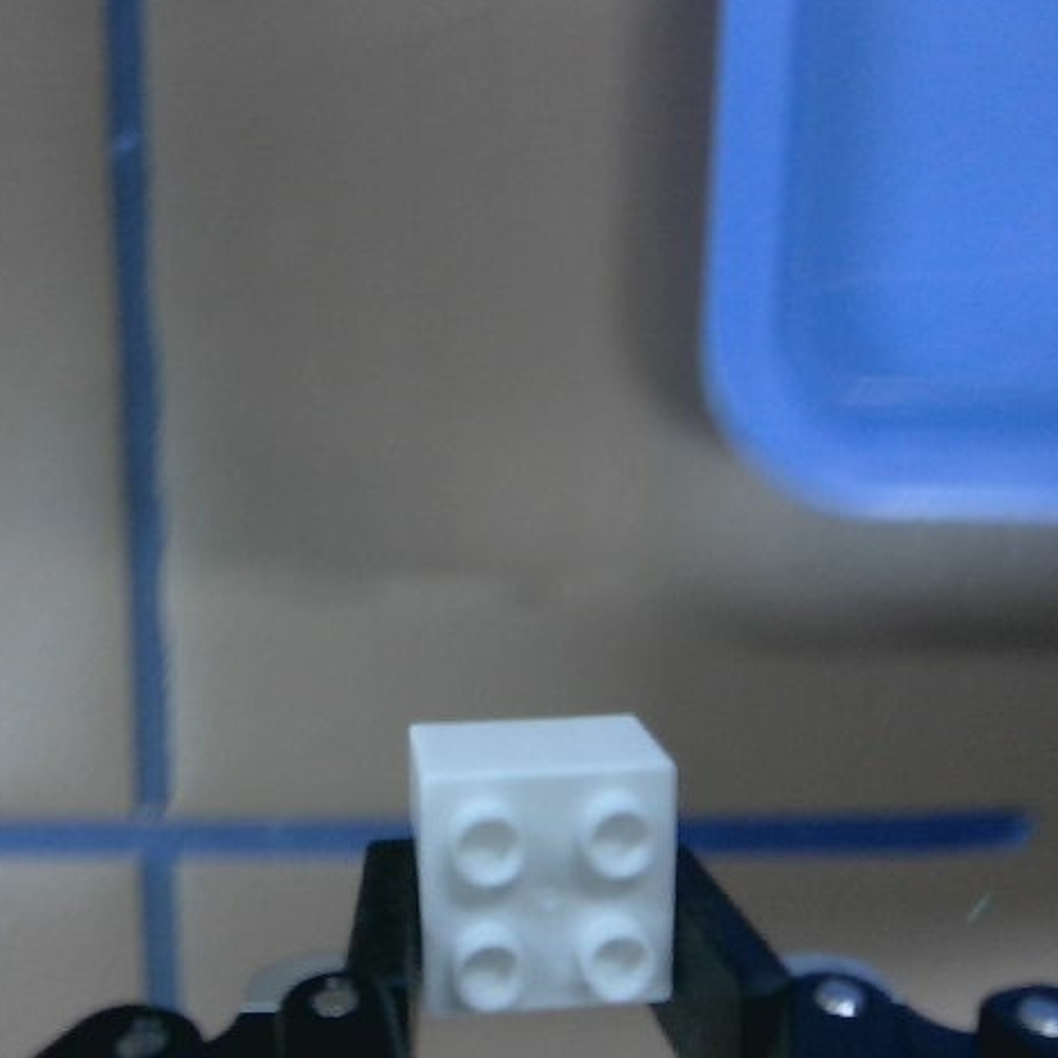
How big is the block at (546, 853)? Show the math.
True size ≈ 3.8 cm
Edge pixels: (540, 719), (553, 1007)
Size in the image = √((553 - 540)² + (1007 - 719)²) = 288 px
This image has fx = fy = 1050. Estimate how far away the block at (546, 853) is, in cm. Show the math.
Depth = focal length · true size / size in the image = 1050 · 3.8 / 288 = 13.9 cm
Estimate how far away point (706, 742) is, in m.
0.261
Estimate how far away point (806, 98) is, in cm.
24.0
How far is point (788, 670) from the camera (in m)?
0.257
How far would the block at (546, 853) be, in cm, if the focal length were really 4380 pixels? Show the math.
Depth = focal length · true size / size in the image = 4380 · 3.8 / 288 = 57.8 cm
